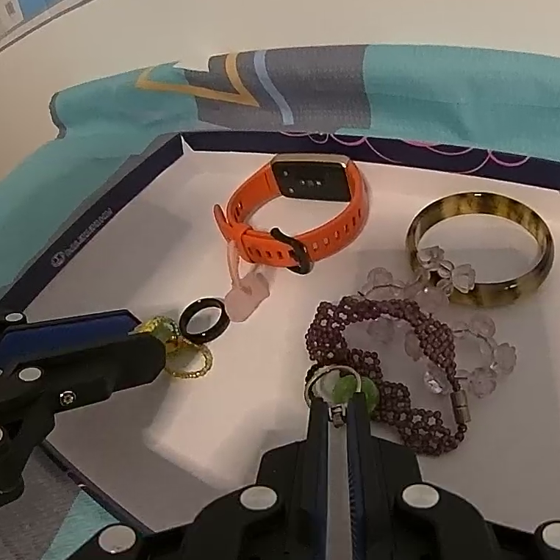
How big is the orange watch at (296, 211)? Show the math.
Real size ≈ 6.7 cm
Edge pixels: (240, 257), (356, 164)
Size in the image = √((356 - 240)² + (257 - 164)²) = 149 px
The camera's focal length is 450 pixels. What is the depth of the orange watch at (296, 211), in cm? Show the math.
Distance from the camera = focal length × real size / size in the image = 450 × 6.7 / 149 = 20.2 cm
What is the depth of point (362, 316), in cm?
15.2
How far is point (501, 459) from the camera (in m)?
0.12
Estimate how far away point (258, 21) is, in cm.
29.2
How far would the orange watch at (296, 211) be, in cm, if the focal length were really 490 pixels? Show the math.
Distance from the camera = focal length × real size / size in the image = 490 × 6.7 / 149 = 22.0 cm
